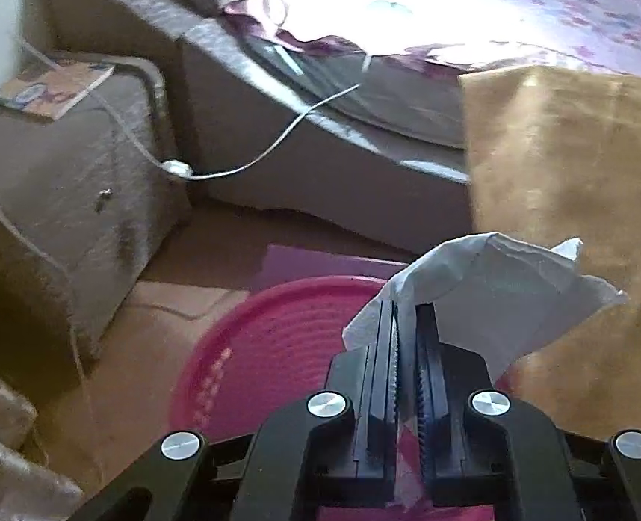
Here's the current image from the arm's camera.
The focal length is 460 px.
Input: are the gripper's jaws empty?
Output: no, there's a crumpled white sheet between them.
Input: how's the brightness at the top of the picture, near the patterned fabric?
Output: very bright and washed out
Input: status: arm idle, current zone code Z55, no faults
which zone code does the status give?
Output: zone code Z55
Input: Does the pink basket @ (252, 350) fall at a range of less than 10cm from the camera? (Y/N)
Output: N
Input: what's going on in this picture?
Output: a black gripper is holding a crumpled white sheet over a round pink container on the floor, next to a bed and a small bedside cabinet.
